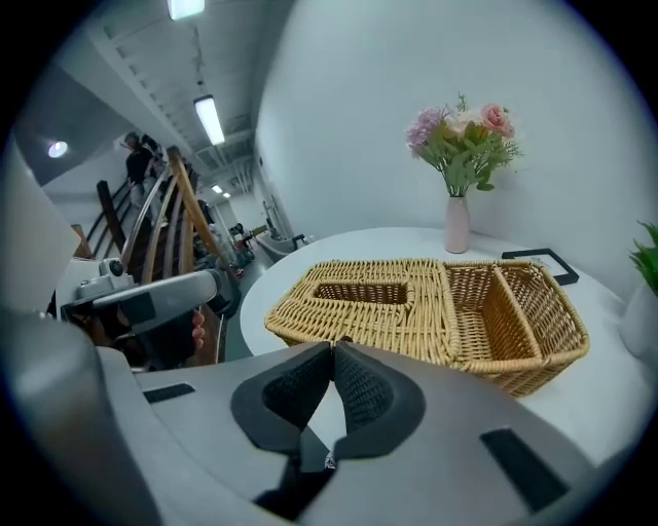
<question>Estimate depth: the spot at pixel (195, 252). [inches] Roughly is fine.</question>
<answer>79 inches.</answer>
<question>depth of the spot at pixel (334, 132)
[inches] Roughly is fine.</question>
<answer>25 inches.</answer>
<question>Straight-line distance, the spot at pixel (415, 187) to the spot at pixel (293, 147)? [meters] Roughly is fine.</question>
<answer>1.15 meters.</answer>
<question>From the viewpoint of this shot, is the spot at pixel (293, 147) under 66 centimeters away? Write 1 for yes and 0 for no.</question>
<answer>0</answer>
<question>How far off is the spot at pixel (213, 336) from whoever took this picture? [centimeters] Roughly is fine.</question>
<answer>122 centimeters.</answer>
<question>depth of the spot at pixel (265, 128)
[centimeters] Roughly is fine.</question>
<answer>148 centimeters.</answer>
